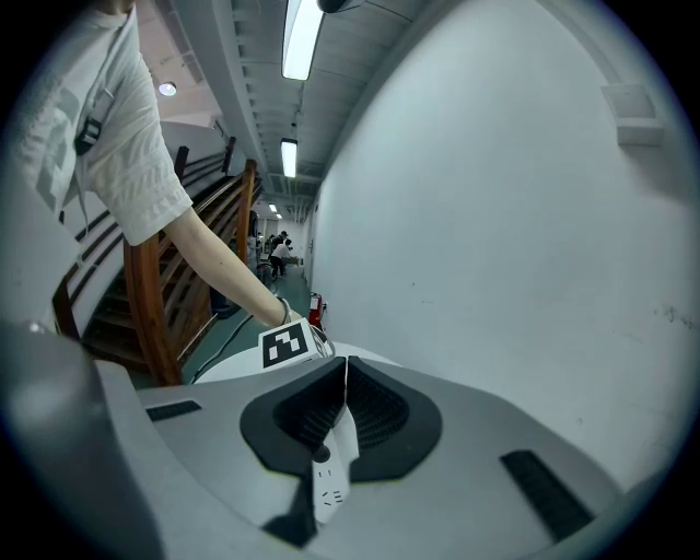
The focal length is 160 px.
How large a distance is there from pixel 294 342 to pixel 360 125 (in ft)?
5.25

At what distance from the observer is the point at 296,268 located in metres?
4.52

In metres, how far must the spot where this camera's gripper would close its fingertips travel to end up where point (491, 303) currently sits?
0.34

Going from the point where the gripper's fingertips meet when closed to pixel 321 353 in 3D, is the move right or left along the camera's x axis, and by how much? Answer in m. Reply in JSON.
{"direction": "left", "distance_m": 0.024}

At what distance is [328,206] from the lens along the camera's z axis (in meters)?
2.06

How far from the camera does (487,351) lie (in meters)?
0.27

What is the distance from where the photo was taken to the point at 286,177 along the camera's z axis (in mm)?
2927

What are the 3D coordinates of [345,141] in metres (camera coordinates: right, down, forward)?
(-0.055, -1.468, 1.490)

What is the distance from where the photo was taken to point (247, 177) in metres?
2.07

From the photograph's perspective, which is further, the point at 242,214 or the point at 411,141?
the point at 242,214

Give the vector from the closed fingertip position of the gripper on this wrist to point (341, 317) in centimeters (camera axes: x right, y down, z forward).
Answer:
(-5.8, 26.0, 114.8)

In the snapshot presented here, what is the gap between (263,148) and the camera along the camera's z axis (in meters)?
2.07

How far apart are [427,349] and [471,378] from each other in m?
0.15

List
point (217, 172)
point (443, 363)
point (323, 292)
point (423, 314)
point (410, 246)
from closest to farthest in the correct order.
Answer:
point (443, 363) < point (423, 314) < point (410, 246) < point (323, 292) < point (217, 172)

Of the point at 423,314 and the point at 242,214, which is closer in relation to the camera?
the point at 423,314

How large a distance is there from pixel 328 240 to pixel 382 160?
4.137 feet

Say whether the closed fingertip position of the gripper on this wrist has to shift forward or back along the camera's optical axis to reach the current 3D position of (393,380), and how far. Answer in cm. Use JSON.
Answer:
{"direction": "back", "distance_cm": 3.3}

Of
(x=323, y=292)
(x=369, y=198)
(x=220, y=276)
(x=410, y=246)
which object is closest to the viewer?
(x=220, y=276)

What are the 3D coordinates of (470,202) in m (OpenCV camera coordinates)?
(0.286, -0.177, 0.321)

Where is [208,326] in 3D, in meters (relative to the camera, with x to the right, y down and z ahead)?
(-1.681, 0.584, 1.561)

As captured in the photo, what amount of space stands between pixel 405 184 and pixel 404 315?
0.49 metres

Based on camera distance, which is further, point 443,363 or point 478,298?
point 443,363

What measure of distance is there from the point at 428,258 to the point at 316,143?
254.3 cm

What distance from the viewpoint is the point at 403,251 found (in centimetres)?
58.1

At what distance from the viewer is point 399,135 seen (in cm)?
57.9

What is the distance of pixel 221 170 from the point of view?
3.29m

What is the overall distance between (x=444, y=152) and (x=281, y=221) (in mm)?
4463
